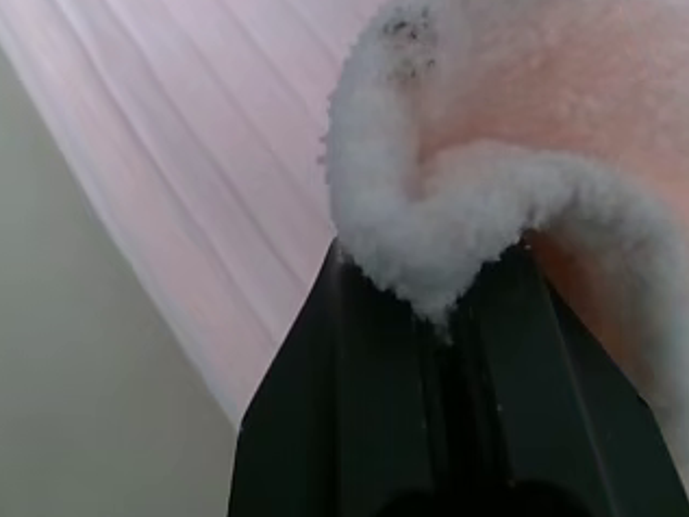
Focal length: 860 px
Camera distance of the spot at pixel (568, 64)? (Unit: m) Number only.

0.084

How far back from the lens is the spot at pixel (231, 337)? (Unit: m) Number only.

0.175

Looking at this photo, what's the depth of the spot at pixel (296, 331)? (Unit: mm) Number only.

67

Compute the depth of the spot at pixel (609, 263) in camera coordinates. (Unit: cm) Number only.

7.2

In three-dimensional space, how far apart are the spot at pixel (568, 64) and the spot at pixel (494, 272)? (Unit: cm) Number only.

2.9

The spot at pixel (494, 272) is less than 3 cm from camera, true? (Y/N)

N

